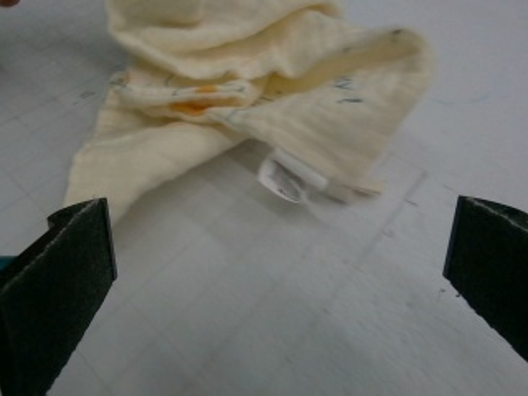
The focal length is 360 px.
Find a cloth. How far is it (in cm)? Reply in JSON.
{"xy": [254, 75], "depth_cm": 18.5}
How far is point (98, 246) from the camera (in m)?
0.086
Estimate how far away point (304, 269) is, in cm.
14.6
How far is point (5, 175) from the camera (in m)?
0.177
